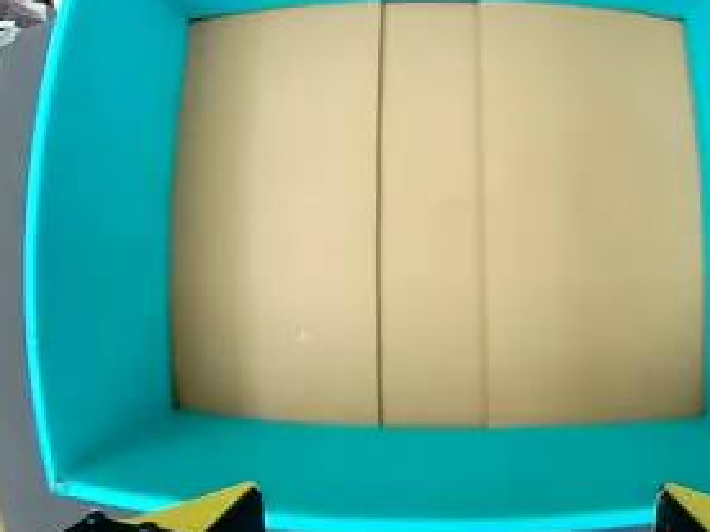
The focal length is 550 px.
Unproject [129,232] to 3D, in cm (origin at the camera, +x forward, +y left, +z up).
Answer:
(31.6, 14.0, 2.1)

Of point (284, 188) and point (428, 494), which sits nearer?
point (428, 494)

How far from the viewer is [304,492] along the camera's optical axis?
9.02 inches

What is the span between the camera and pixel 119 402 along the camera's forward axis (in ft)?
0.97

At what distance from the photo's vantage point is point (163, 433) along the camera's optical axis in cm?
30.9

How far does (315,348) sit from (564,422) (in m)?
0.16

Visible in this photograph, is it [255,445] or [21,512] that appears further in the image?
[21,512]

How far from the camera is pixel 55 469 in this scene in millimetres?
227

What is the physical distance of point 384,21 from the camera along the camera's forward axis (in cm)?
34.1

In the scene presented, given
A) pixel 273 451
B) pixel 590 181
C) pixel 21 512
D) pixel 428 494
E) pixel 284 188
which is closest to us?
pixel 428 494

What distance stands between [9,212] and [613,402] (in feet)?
1.62

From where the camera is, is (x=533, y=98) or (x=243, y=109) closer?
(x=533, y=98)

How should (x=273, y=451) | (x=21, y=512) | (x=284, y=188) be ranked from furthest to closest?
(x=21, y=512) > (x=284, y=188) > (x=273, y=451)

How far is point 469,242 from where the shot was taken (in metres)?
0.33

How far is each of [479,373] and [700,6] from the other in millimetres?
284

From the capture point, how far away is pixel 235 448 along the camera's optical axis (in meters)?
0.29

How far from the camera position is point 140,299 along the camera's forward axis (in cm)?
32.5

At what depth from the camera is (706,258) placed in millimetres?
296

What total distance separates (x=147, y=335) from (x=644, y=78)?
1.195ft

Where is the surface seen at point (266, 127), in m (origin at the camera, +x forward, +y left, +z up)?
(0.352, 0.061, 0.092)

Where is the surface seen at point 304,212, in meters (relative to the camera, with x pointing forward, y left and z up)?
(0.345, 0.032, 0.034)

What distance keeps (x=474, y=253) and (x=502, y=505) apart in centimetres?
16.3

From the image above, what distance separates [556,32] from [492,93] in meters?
0.06
